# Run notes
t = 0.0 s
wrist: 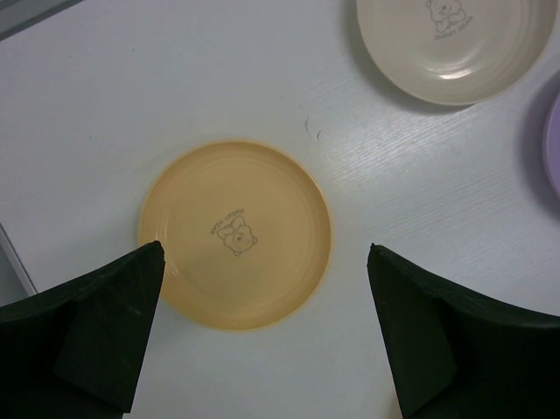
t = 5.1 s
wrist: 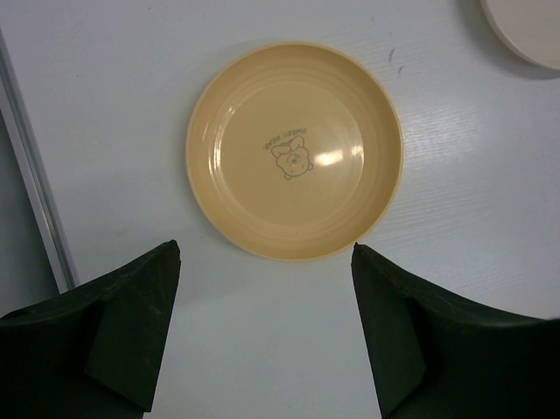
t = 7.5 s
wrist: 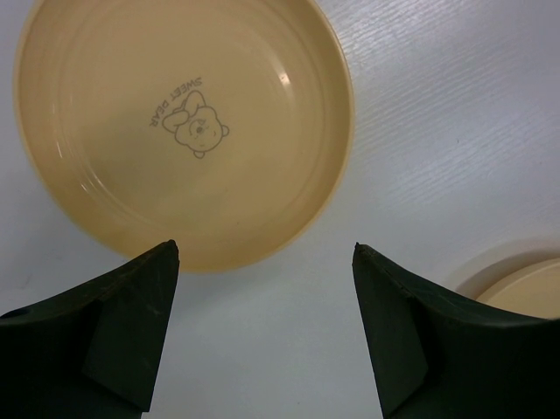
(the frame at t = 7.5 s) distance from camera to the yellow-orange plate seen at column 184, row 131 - 225 millimetres.
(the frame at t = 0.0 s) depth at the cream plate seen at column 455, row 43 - 353 millimetres.
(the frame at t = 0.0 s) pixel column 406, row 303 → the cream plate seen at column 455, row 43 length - 350 millimetres.
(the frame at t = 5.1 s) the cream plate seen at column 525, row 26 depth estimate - 336 millimetres.
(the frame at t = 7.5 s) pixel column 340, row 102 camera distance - 214 millimetres.
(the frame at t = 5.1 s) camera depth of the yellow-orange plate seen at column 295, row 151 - 330 millimetres.
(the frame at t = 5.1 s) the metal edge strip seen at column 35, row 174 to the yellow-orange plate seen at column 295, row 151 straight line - 248 millimetres.
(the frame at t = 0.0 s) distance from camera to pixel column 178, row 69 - 357 millimetres.
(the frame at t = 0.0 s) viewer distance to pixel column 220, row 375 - 385 millimetres.
